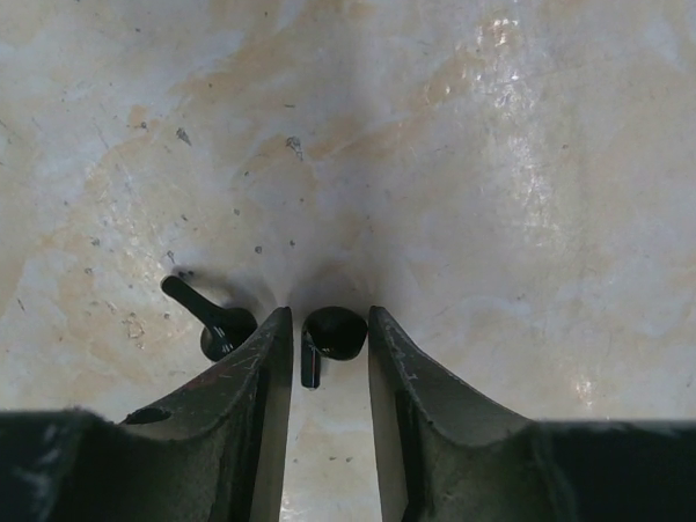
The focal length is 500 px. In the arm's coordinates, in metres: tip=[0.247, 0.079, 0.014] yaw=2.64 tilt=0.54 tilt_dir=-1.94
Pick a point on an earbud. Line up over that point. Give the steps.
Earbud: pixel (229, 322)
Spot straight below the gripper: (330, 316)
Offset right in the picture ≈ -0.027 m
Offset up in the picture ≈ 0.002 m
Picture right, in the arm's axes = (cos(yaw), sin(yaw)) = (cos(2.64), sin(2.64)) = (-0.877, 0.481)
Picture up, in the arm's axes = (-sin(yaw), cos(yaw)) = (-0.481, -0.877)
Move = offset right · picture right + offset up · picture up = -0.027 · (-0.877, 0.481) + 0.002 · (-0.481, -0.877) = (0.023, -0.015) m
Goal = tip + move = (0.247, 0.079) + (0.023, -0.015) = (0.270, 0.064) m
Length of the move = √(0.023² + (-0.015)²) = 0.027 m
Lined up before the move (within 0.02 m)? 0.027 ≥ 0.02, so no
